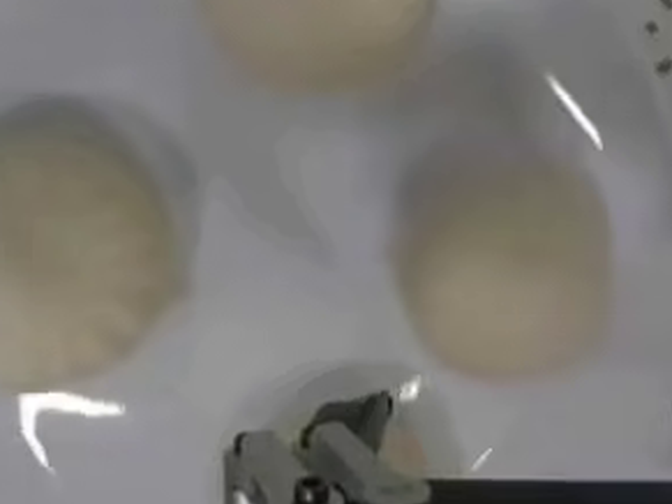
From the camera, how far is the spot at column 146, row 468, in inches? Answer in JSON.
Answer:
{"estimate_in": 11.3}
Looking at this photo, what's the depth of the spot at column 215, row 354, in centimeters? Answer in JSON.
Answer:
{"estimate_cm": 28.8}
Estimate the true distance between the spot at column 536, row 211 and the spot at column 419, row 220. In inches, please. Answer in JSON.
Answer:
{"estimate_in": 1.9}
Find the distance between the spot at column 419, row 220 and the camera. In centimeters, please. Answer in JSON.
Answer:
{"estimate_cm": 29.3}
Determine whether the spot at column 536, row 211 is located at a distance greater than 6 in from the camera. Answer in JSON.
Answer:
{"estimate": true}
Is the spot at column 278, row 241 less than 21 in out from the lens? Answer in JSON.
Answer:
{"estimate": true}
